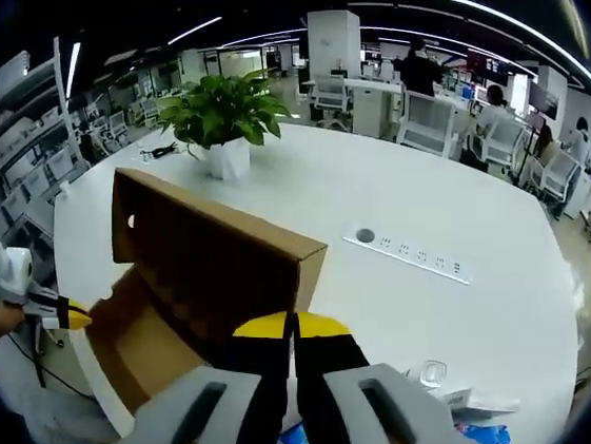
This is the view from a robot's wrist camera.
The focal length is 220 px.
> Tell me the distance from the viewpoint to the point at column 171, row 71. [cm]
473
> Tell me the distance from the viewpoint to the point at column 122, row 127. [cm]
379
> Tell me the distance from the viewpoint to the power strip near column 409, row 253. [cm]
40
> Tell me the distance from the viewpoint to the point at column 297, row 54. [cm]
480
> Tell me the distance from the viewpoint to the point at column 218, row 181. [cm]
65
